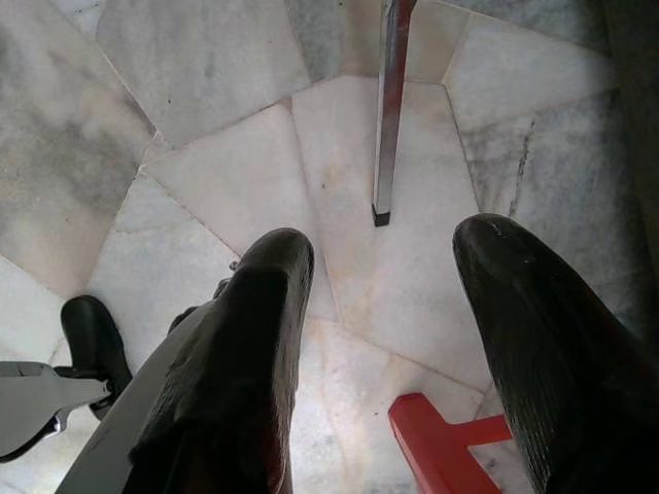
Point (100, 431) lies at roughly 13.1 cm from the camera.
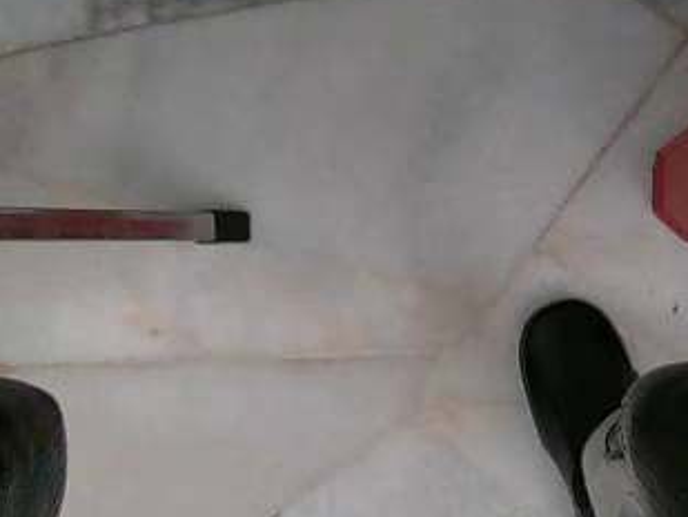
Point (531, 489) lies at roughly 61.6 cm from the camera.
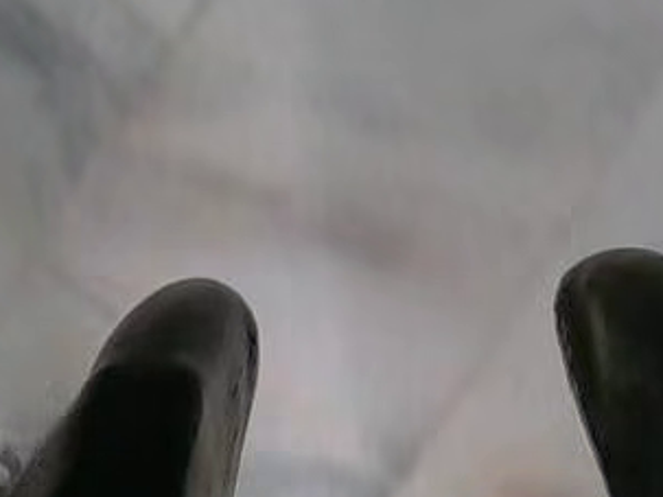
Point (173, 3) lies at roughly 62.5 cm from the camera.
